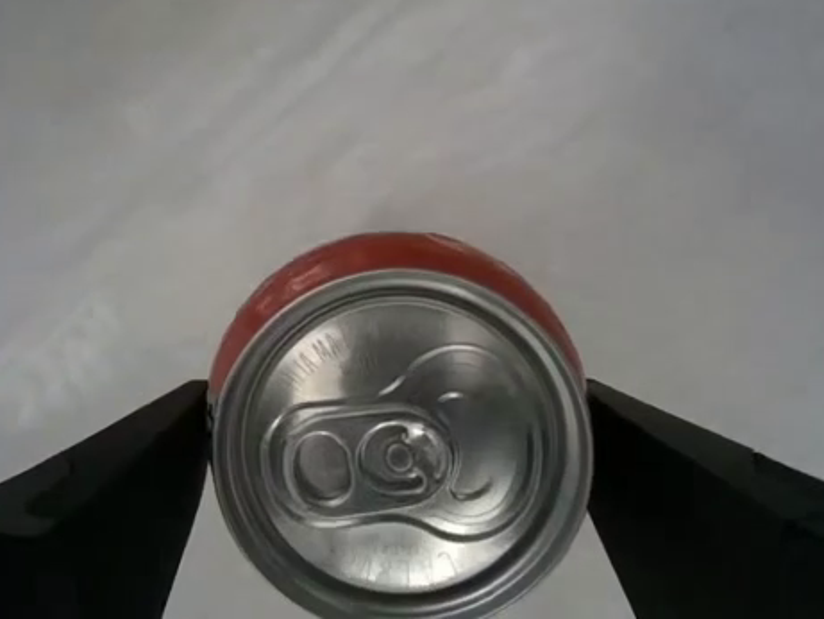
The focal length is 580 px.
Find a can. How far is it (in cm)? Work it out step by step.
Location: (403, 430)
Edges: (213, 425), (588, 425)
Apparent span = 588 - 213 = 375 px
Actual span ~ 5.8 cm
Depth = focal length * actual span / apparent span = 580 * 5.8 / 375 = 9.0 cm
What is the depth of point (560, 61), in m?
0.196
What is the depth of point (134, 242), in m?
0.220
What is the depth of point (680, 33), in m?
0.190
